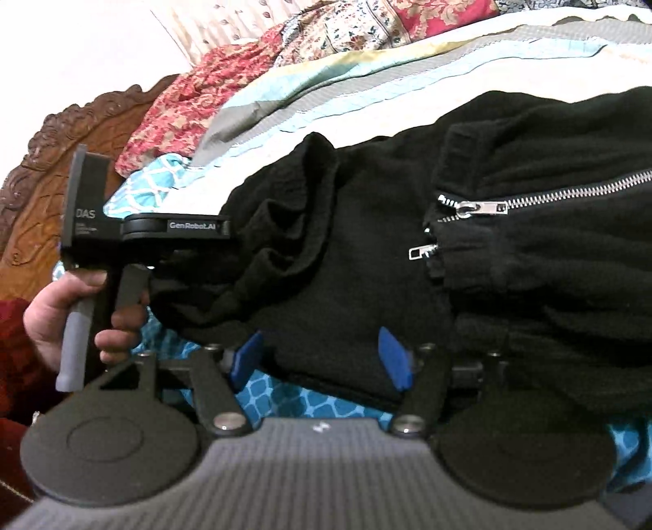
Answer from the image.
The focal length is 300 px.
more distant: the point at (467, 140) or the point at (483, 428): the point at (467, 140)
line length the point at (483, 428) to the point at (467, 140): 6 inches
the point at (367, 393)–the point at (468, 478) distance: 3 inches
